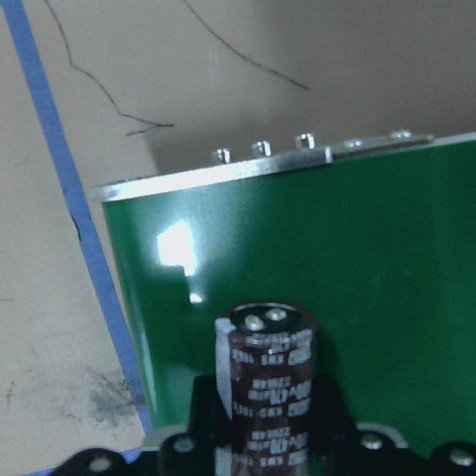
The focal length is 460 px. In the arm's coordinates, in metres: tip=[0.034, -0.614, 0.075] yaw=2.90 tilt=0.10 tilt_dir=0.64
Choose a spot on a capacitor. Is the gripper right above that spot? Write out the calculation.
Capacitor: pixel (265, 339)
Spot straight below the gripper: (262, 404)
Offset right in the image ~ 0.000 m
Offset up in the image ~ 0.036 m
Image right, in the arm's axes = (cos(yaw), sin(yaw)) = (cos(2.90), sin(2.90)) = (-0.971, 0.239)
Image up, in the arm's axes = (-sin(yaw), cos(yaw)) = (-0.239, -0.971)
Move = offset right * image right + offset up * image up = 0.000 * (-0.971, 0.239) + 0.036 * (-0.239, -0.971) = (-0.009, -0.035) m
Target = tip + move = (0.034, -0.614) + (-0.009, -0.035) = (0.025, -0.649) m
Length of the move = sqrt((-0.009)**2 + (-0.035)**2) = 0.036 m
Lined up (within 0.02 m)? 0.036 >= 0.02, so no
